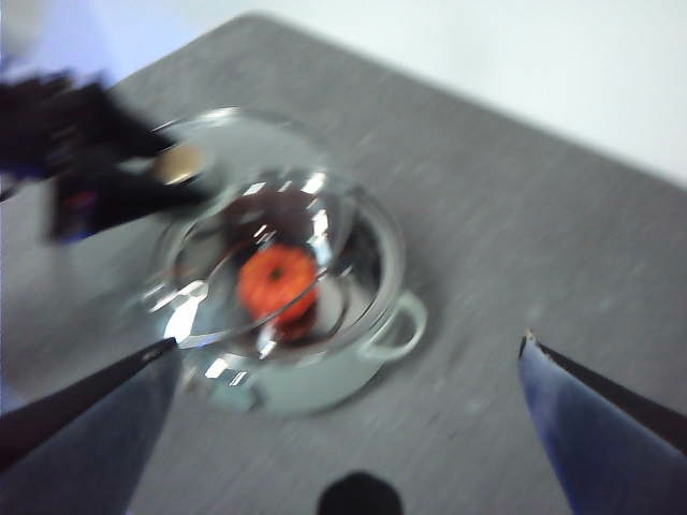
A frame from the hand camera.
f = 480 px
to reach the pumpkin located at [277, 281] do the jaws go right?
nope
What planar move lines the claw up with the pot located at [311, 376], no forward motion? Tell me briefly.
0.034m left and 0.173m down in the gripper's own frame.
How far must the jaws travel forward to reach the level of the pumpkin located at [277, 281]? Tell me briefly.
0.320m forward.
how far forward along the approach axis is the pot located at [311, 376] relative to the finger tips
Tell me briefly.
0.233m in the pointing direction.
